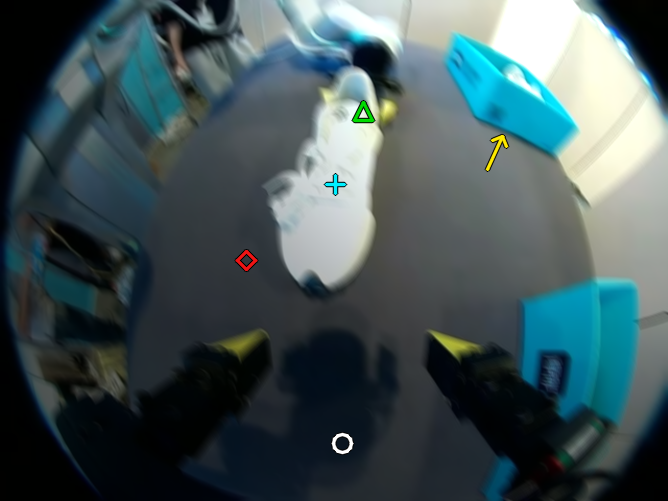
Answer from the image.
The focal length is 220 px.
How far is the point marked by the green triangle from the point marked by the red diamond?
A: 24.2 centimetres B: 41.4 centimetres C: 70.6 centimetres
A: 24.2 centimetres
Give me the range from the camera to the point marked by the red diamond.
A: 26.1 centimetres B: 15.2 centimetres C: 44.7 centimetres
A: 26.1 centimetres
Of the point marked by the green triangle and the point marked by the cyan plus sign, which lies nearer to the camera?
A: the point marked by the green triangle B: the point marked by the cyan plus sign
B: the point marked by the cyan plus sign
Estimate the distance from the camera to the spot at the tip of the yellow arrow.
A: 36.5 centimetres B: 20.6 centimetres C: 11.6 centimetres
A: 36.5 centimetres
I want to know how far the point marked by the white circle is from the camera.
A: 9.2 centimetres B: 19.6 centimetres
B: 19.6 centimetres
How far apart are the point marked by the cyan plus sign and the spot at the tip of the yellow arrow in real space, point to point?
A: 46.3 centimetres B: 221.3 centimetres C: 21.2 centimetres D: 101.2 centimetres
A: 46.3 centimetres
